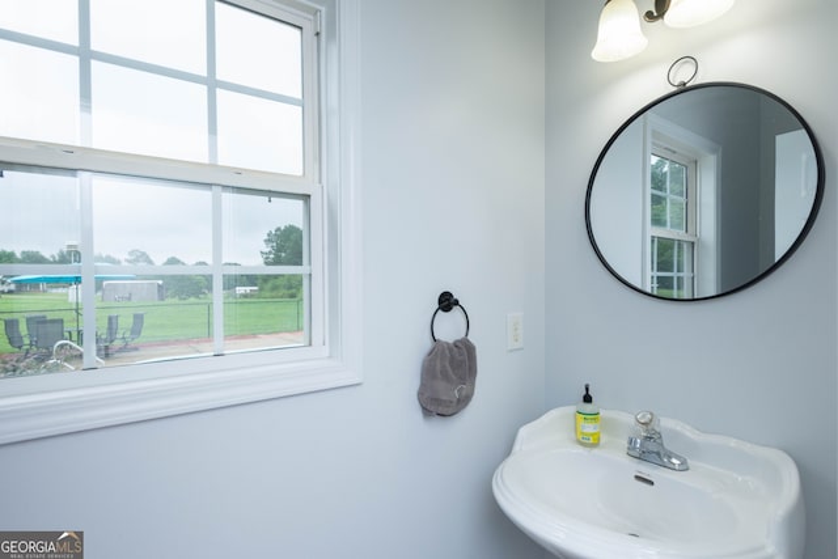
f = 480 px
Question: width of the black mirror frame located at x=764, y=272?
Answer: roughly 0.58 meters

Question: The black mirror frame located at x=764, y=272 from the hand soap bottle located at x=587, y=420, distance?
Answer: roughly 0.61 meters

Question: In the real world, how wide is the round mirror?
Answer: roughly 0.57 meters

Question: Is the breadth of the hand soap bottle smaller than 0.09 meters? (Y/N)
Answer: Y

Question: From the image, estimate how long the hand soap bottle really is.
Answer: roughly 0.18 meters

